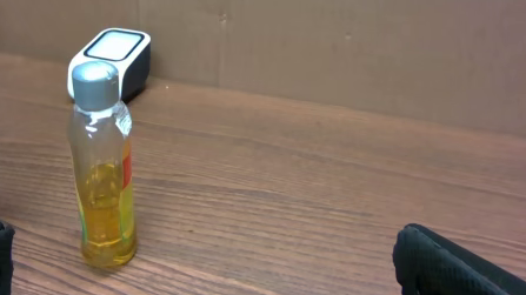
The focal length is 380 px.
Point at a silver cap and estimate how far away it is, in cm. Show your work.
Location: (94, 74)
Endpoints: (93, 61), (98, 109)
Size in the image = √((98 − 93)² + (109 − 61)²) = 48 px
Physical size ≈ 3.3 cm
Depth = focal length × physical size ÷ size in the image = 380 × 3.3 ÷ 48 = 26.1 cm
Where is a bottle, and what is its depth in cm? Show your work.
Location: (100, 120)
Endpoints: (73, 165), (129, 163)
Size in the image = √((129 − 73)² + (165 − 163)²) = 56 px
Physical size ≈ 4.0 cm
Depth = focal length × physical size ÷ size in the image = 380 × 4.0 ÷ 56 = 27.1 cm
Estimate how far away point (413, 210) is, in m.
0.39
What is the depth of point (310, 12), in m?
0.57
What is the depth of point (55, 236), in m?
0.34
